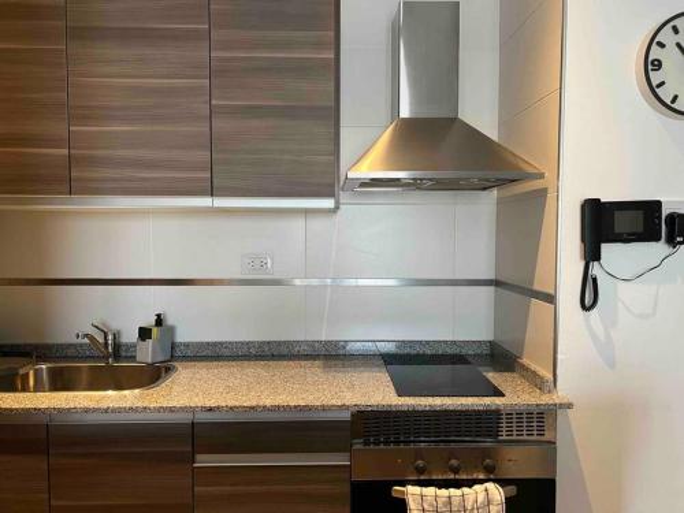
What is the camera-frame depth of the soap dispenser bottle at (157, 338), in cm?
198.6
